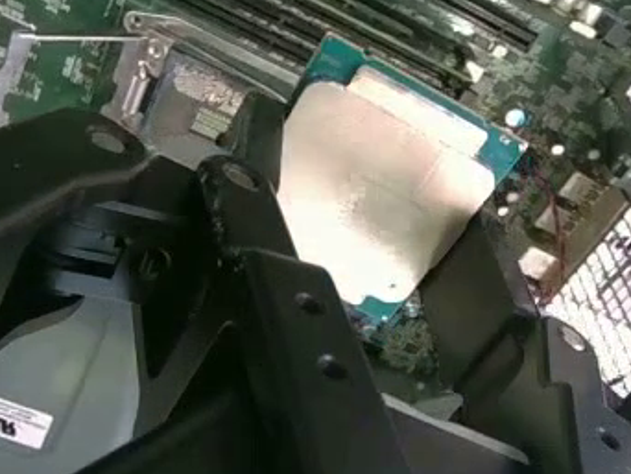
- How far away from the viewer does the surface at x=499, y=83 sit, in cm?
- approx. 31.1 cm
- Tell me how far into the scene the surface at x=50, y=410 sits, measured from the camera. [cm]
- approx. 28.9 cm
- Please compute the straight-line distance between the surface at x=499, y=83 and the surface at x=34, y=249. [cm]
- approx. 25.1 cm
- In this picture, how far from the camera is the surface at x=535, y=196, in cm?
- approx. 33.8 cm
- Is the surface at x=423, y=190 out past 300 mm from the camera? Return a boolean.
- false
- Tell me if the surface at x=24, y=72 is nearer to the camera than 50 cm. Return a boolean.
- true
